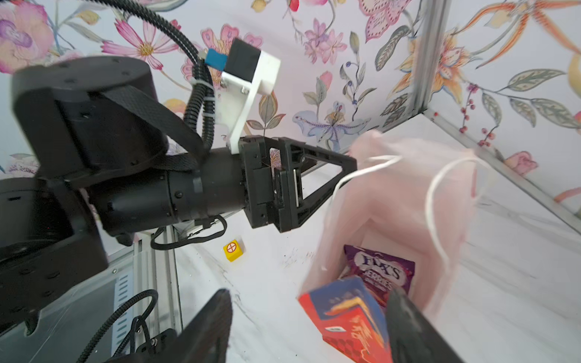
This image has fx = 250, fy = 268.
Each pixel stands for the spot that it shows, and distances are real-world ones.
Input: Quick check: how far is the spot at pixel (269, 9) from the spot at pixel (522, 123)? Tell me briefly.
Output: Close to 53 cm.
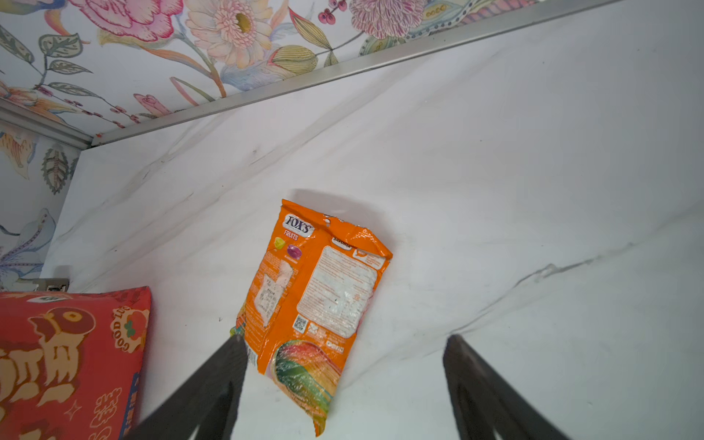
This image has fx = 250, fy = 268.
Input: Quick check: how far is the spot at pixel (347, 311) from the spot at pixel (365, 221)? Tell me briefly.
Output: Close to 8 cm.
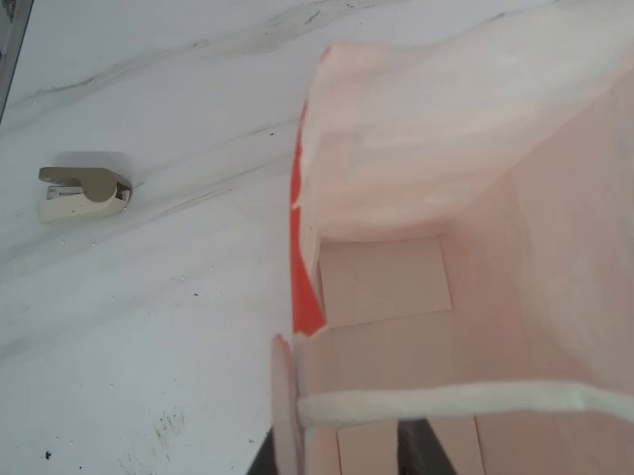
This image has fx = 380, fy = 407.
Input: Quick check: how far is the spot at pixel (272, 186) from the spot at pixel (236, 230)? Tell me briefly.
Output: Close to 5 cm.
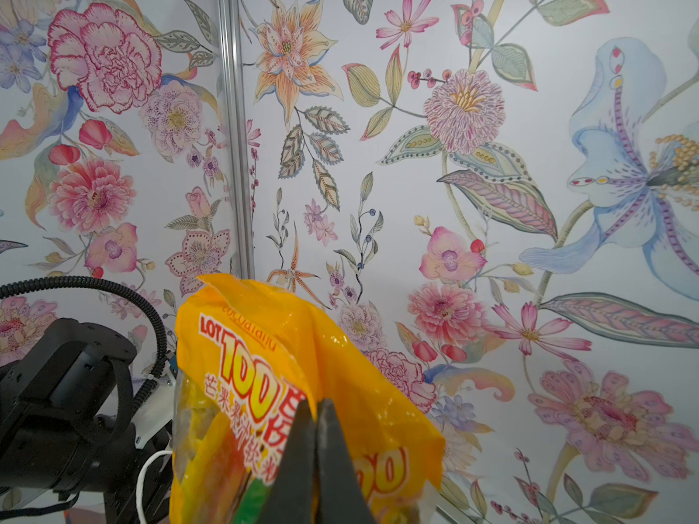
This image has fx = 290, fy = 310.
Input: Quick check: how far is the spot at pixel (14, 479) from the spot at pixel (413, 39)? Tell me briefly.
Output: Close to 58 cm.
